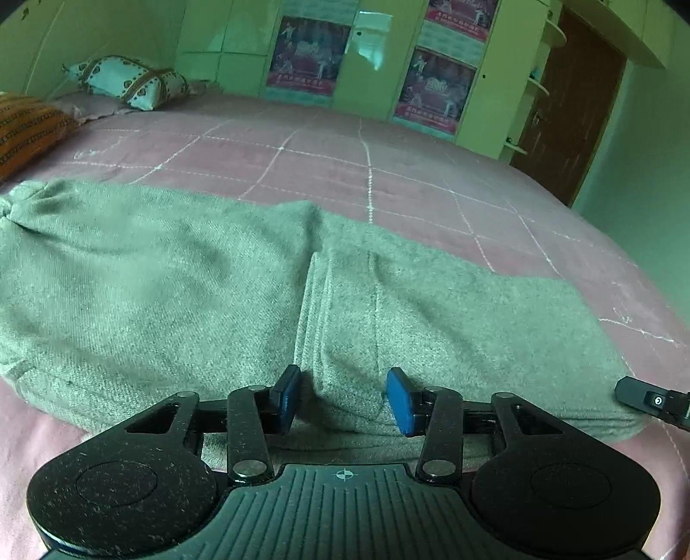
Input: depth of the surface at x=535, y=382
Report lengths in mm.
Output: 176 millimetres
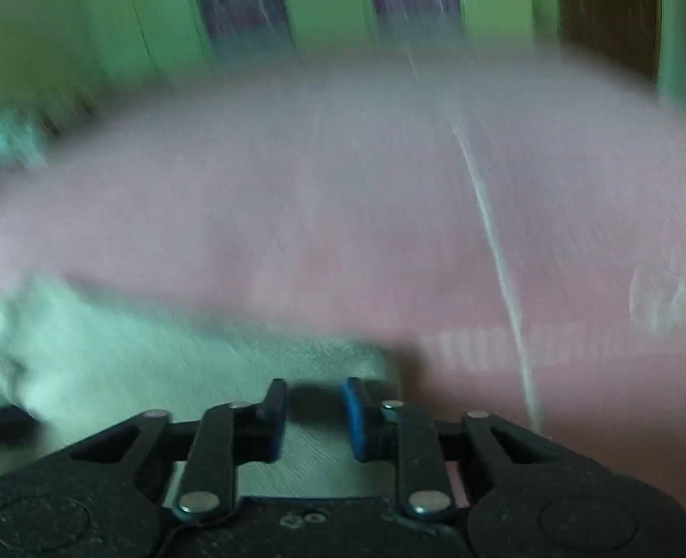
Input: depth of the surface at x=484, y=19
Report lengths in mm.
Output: 1412 millimetres
